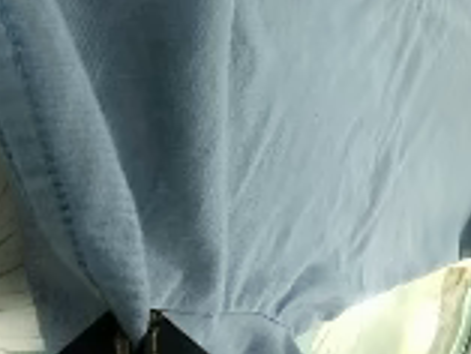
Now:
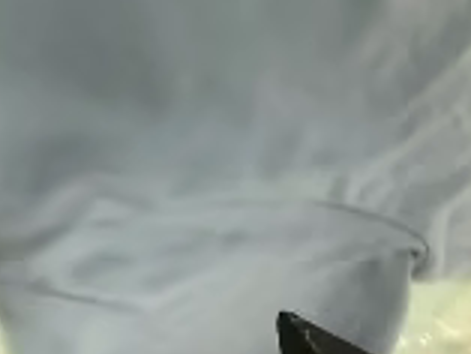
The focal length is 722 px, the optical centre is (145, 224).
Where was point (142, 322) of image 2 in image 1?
out of view
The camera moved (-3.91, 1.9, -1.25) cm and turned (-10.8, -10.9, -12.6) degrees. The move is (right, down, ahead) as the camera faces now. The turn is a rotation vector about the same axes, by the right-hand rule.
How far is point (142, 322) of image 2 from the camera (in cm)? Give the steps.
In image 1: out of view, so can't triangulate
Depth by eye ≈ 23.1 cm
